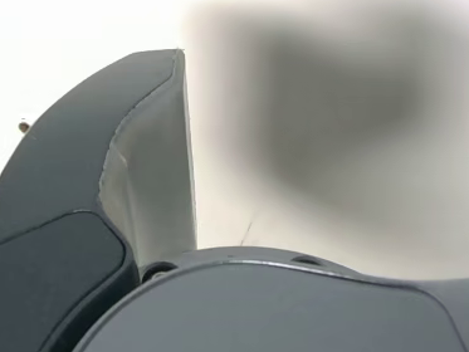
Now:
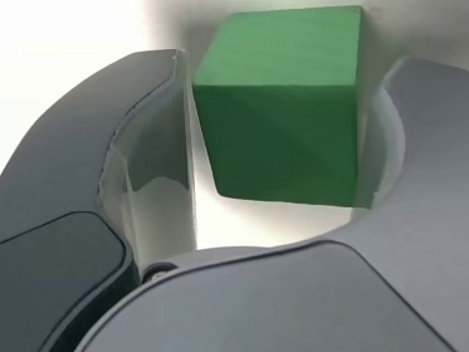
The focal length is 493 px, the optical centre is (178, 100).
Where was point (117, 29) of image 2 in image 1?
out of view
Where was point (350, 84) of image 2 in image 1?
out of view
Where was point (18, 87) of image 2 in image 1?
out of view
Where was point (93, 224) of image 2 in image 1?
on the gripper
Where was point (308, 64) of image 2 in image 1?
out of view
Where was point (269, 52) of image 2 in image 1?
out of view
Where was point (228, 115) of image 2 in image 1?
out of view
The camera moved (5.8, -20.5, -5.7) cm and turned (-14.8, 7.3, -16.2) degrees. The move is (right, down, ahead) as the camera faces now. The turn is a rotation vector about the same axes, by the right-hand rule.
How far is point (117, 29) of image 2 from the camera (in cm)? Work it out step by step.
Match in image 1: out of view, so can't triangulate
Estimated depth ~ 17.0 cm
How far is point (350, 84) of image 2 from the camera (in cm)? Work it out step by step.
Match in image 1: out of view, so can't triangulate
Estimated depth ~ 10.7 cm
